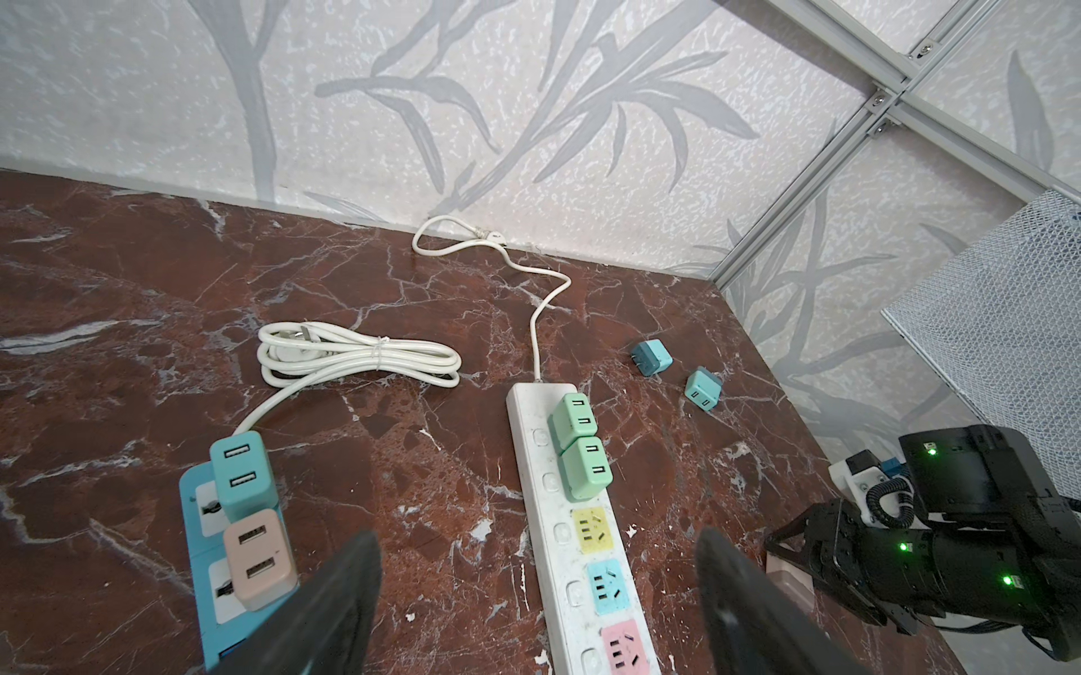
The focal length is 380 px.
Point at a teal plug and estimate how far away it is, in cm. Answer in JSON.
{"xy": [245, 488], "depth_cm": 22.7}
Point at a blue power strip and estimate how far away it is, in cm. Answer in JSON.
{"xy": [223, 636], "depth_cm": 22.0}
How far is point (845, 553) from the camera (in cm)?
34.4
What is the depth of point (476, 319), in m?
0.479
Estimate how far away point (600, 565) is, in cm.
32.7
